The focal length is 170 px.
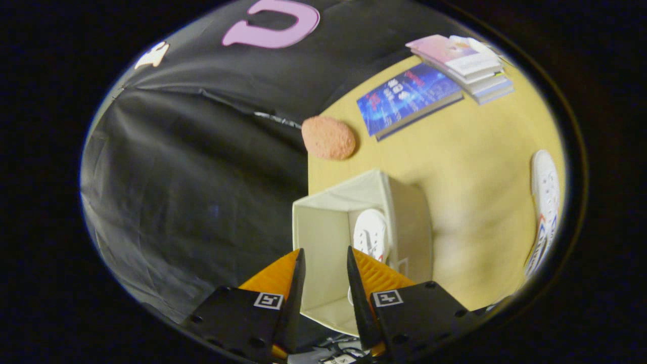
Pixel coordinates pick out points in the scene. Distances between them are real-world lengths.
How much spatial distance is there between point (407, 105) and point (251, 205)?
0.619 m

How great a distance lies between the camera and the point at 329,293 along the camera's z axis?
30.2 centimetres

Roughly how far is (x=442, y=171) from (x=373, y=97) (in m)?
0.304

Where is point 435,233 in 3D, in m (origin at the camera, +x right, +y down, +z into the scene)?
(0.203, 0.096, 0.253)

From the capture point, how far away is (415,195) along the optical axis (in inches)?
9.29

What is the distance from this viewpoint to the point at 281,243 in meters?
0.610

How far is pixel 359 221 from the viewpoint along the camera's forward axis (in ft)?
1.214

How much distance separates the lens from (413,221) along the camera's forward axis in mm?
201

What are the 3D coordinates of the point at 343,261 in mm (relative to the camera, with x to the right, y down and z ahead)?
(39, 199, 359)

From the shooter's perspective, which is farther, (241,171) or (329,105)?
(329,105)

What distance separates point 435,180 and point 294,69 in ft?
2.203

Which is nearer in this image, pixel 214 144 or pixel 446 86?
pixel 446 86

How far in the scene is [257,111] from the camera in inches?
27.32

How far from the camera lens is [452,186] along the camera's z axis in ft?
0.807

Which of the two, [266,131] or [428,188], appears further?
[266,131]

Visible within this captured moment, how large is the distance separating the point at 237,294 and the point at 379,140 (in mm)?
442

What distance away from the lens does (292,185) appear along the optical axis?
0.731m
